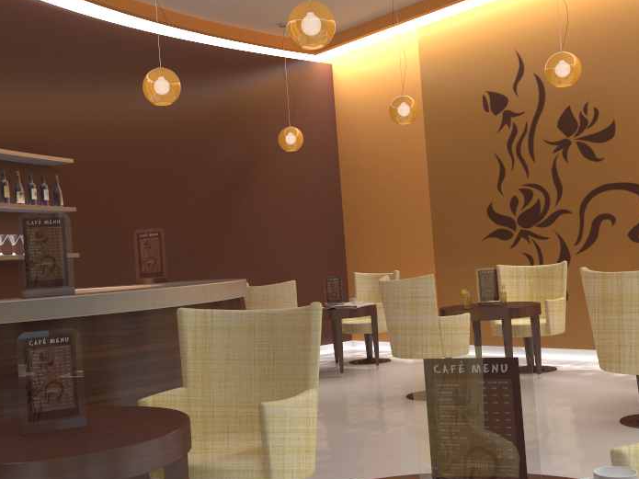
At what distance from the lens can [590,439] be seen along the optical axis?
4.91 meters

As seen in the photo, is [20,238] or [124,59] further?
[124,59]

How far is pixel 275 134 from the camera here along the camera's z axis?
1017 cm

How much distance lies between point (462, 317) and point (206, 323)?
11.0ft

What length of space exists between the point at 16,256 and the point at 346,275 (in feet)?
16.6

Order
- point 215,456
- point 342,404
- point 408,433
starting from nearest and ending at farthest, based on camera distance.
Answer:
point 215,456, point 408,433, point 342,404

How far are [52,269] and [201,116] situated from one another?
5.57 metres

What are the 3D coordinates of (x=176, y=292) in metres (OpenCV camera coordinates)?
(-0.74, 0.27, 4.17)

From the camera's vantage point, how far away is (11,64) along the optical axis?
7.15m

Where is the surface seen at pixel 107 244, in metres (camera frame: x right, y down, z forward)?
(-2.12, 0.05, 8.10)

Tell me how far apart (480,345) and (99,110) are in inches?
173

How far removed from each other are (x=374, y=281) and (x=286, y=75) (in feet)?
9.48

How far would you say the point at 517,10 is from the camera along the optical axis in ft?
28.7

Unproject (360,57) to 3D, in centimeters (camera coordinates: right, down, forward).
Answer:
(53, -234, 1051)

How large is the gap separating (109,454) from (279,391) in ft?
4.09

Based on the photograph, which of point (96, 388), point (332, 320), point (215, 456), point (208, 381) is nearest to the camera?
point (215, 456)

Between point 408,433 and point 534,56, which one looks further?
point 534,56

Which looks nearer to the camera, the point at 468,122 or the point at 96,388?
the point at 96,388

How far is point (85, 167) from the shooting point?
7936 millimetres

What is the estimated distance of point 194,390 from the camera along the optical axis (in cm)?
353

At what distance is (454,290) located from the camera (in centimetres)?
950

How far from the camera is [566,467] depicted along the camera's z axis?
4.34 meters

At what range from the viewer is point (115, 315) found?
3.96 meters
